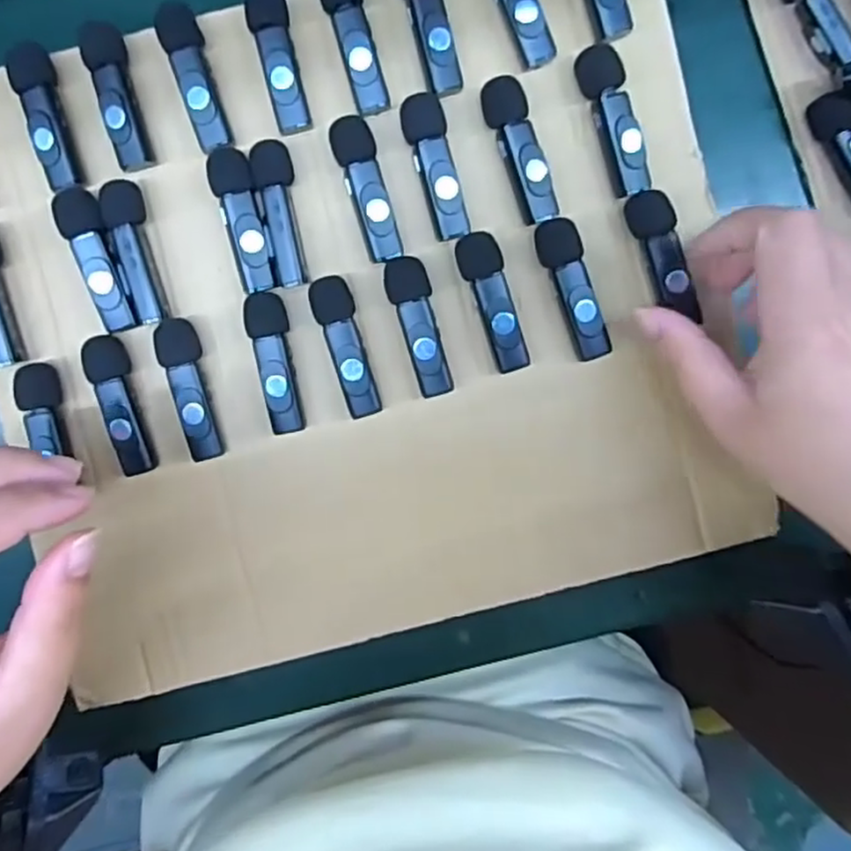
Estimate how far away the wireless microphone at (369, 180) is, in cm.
31.7
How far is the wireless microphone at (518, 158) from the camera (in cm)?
31.7
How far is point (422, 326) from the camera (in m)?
0.314
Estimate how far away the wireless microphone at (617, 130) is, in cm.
31.6
